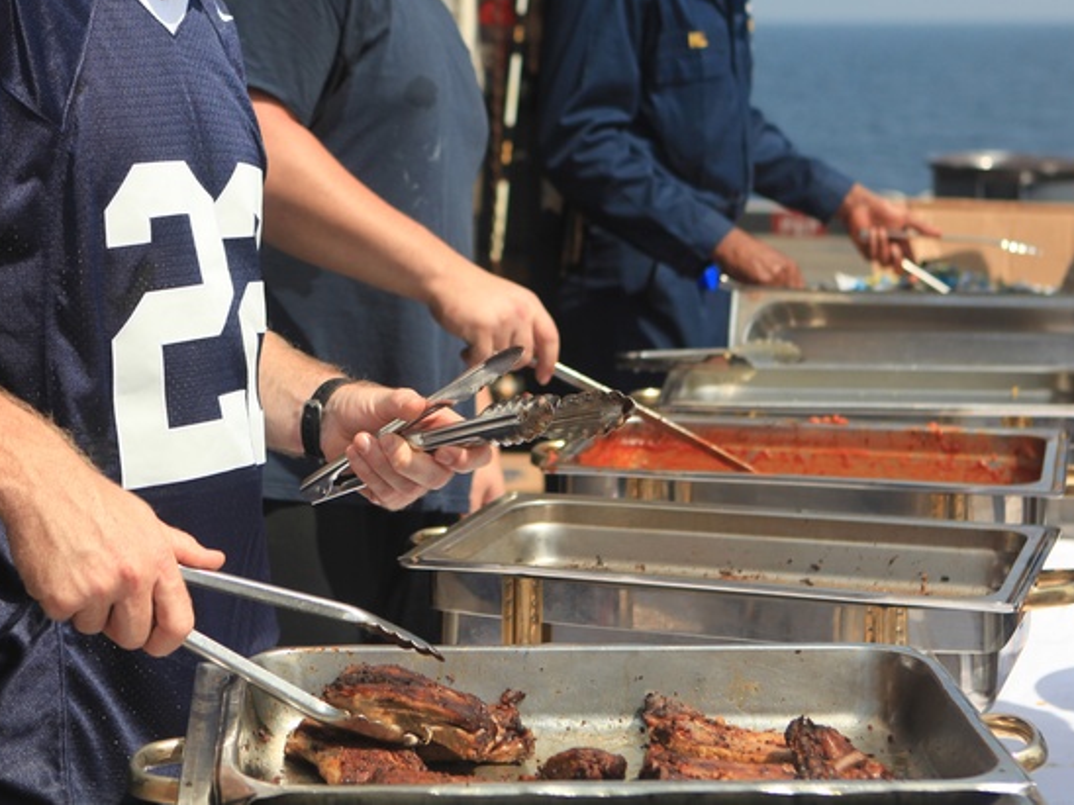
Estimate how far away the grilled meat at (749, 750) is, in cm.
154.3
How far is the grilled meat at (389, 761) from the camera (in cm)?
149.0
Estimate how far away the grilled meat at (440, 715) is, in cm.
157.2
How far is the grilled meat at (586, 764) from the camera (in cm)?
147.0
